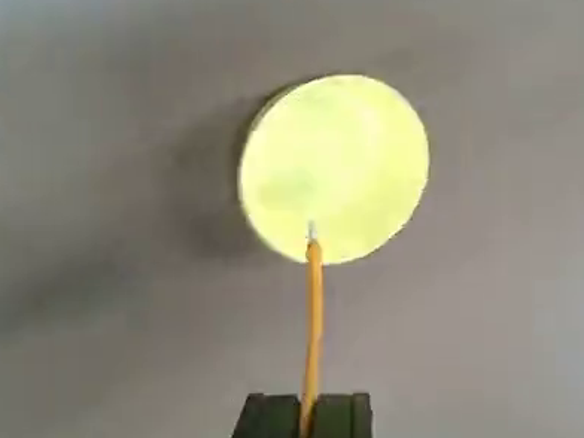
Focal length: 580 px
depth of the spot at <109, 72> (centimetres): 33
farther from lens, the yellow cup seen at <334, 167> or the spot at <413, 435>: spot at <413, 435>
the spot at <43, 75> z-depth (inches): 13
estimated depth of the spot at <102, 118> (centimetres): 34
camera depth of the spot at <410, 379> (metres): 0.49
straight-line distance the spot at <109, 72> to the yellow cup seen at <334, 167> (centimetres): 15
